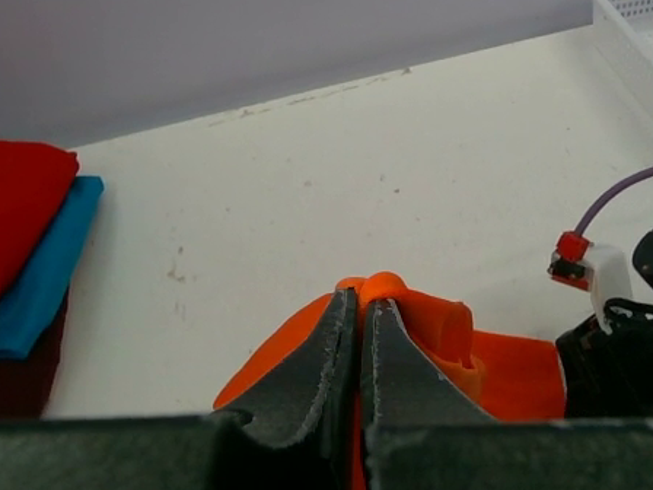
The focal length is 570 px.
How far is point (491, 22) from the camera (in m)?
0.841
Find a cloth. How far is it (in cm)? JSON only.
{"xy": [8, 331], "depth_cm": 49.7}
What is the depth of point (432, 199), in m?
0.674
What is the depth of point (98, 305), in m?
0.588
